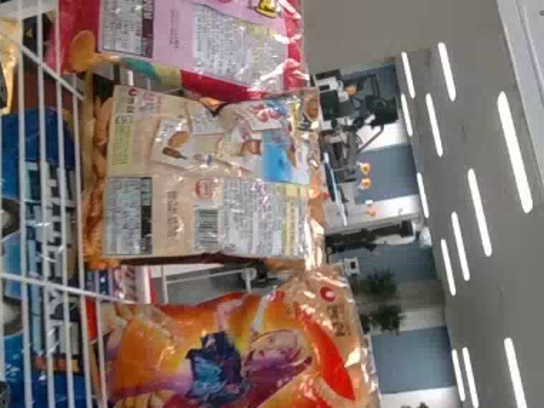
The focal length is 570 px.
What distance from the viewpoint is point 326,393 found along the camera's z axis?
0.403 m

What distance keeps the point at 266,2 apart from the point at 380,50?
1.960 metres

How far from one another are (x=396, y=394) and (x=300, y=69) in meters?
7.682

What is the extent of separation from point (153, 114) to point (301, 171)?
12.9 cm

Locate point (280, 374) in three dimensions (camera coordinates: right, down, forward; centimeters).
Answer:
(0.6, 12.5, 40.4)

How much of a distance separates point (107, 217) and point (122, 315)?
0.249 ft

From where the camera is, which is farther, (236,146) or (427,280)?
(427,280)

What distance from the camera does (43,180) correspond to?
464 mm

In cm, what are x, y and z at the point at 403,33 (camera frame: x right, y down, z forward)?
(50.8, -66.5, 228.5)

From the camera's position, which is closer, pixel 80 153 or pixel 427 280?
pixel 80 153

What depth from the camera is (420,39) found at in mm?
2342

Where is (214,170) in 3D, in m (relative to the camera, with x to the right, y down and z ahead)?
(-0.044, -0.025, 0.435)

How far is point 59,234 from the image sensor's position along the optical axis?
463 millimetres

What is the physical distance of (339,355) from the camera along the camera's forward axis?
0.418 metres

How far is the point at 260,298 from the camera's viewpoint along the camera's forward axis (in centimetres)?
44.0

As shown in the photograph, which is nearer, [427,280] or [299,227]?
[299,227]

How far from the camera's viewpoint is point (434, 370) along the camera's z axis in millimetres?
7558

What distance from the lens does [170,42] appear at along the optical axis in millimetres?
463

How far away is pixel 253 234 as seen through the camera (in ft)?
1.443

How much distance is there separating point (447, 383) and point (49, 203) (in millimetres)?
7823

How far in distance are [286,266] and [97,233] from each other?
6.00 inches
